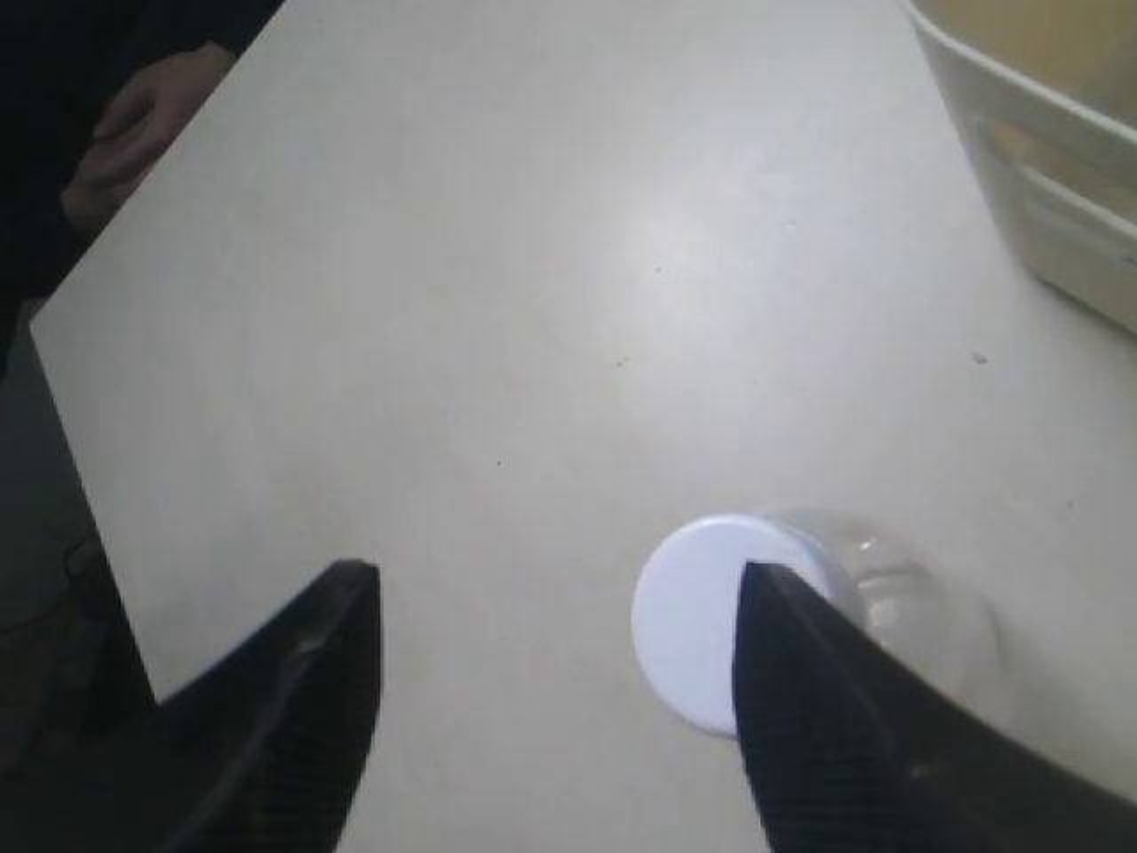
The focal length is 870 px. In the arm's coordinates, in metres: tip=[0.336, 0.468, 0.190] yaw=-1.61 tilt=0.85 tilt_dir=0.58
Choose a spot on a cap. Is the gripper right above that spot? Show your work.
Cap: at (697, 621)
Spot straight below the gripper: (692, 634)
Gap right in the image ~ 0.001 m
Gap up in the image ~ 0.002 m
Image right, in the arm's axes = (cos(yaw), sin(yaw)) = (cos(-1.61), sin(-1.61)) = (-0.039, -0.999)
Image up, in the arm's axes = (-sin(yaw), cos(yaw)) = (0.999, -0.039)
Move = gap right * image right + gap up * image up = 0.001 * (-0.039, -0.999) + 0.002 * (0.999, -0.039) = (0.002, -0.001) m
New position = tip + move = (0.336, 0.468) + (0.002, -0.001) = (0.338, 0.467) m
Distance to move = sqrt(0.002**2 + (-0.001)**2) = 0.002 m
Lined up (within 0.02 m)? 0.002 < 0.02, so yes
